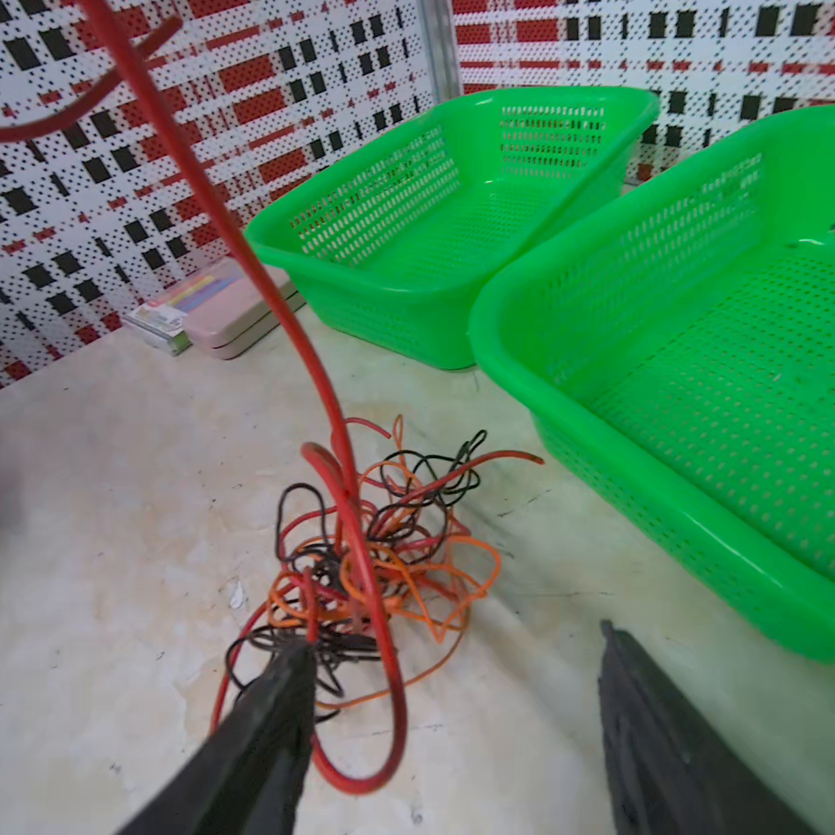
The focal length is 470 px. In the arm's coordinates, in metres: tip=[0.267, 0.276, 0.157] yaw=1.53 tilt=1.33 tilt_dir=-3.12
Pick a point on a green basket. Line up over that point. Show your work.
Green basket: pixel (807, 349)
Going straight down, the gripper lands at: (535, 831)
Gap right in the picture ≈ 0.221 m
Gap up in the picture ≈ 0.236 m
Picture right, in the arm's axes = (cos(yaw), sin(yaw)) = (cos(1.53), sin(1.53)) = (0.041, 0.999)
Picture up, in the arm's axes = (-sin(yaw), cos(yaw)) = (-0.999, 0.041)
Move = gap right * picture right + gap up * picture up = 0.221 * (0.041, 0.999) + 0.236 * (-0.999, 0.041) = (-0.227, 0.230) m
Goal = tip + move = (0.267, 0.276) + (-0.227, 0.230) = (0.040, 0.506) m
Distance to move = sqrt((-0.227)^2 + 0.230^2) = 0.323 m
Already lined up (within 0.02 m)? 0.323 >= 0.02, so no
